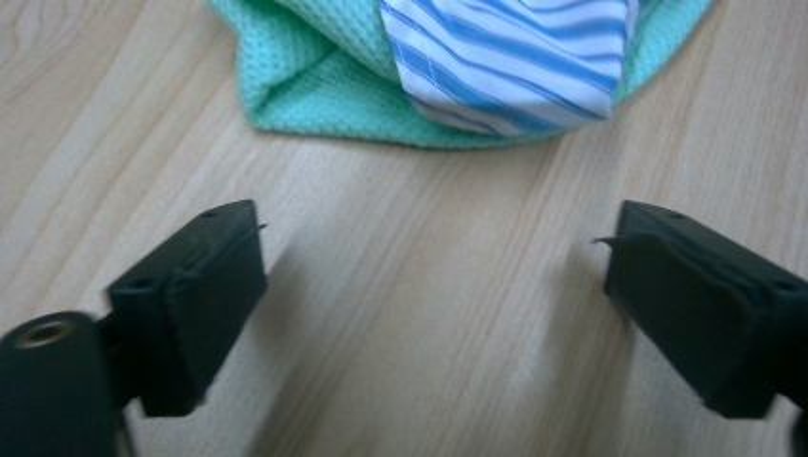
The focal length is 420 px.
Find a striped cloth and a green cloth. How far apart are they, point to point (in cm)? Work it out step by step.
Striped cloth: pixel (509, 63), depth ≈ 9.5 cm
Green cloth: pixel (319, 75), depth ≈ 11.9 cm
Offset in the image plane ≈ 4.9 cm
Depth offset = 11.9 - 9.5 = 2.4 cm
Straight-line distance = √(offset in the image plane² + depth offset²) = √(4.9² + 2.4²) = 5.5 cm
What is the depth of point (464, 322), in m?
0.098
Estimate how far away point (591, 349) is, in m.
0.095
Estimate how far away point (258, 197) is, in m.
0.109
